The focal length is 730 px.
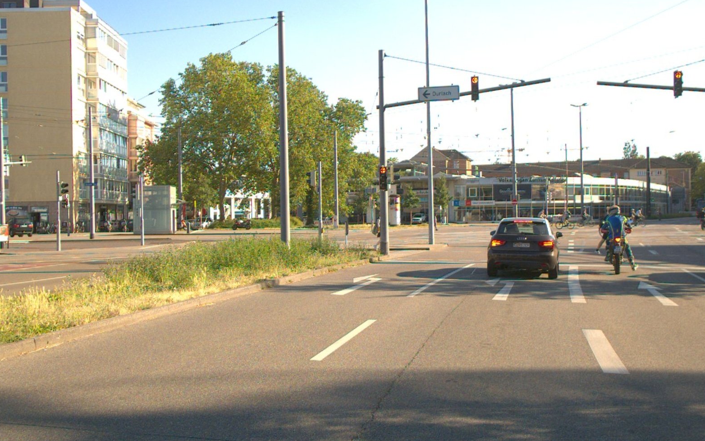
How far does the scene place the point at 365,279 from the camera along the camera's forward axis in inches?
655

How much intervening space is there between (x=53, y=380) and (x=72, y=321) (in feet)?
8.08

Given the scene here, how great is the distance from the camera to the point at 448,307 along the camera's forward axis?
11.9m

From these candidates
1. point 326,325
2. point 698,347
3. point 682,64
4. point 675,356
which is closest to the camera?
point 675,356

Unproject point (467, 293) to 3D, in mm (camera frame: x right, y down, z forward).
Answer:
(2211, 1329, 14105)

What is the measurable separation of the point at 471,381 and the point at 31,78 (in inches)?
3140

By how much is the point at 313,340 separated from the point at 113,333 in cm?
259

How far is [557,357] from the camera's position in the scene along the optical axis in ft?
26.0

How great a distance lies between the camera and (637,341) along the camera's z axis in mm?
8994

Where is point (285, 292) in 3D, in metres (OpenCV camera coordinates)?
(-1.28, 1.30, 13.79)

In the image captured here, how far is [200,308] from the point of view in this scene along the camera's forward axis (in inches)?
450

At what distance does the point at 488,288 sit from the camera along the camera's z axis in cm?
1492

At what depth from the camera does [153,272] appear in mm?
16366

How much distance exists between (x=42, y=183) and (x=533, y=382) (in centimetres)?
7812

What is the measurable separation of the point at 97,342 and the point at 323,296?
17.8ft

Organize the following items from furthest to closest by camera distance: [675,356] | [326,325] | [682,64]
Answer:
[682,64]
[326,325]
[675,356]

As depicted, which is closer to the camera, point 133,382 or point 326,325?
point 133,382

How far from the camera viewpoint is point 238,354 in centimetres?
794

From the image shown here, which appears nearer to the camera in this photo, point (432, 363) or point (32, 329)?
point (432, 363)

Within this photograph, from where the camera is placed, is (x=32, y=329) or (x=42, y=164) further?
(x=42, y=164)

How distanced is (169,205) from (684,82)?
4944 centimetres

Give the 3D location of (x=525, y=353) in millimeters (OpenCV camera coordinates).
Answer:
(1932, 1411, 8217)

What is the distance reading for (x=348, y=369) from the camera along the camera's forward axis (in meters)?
7.19
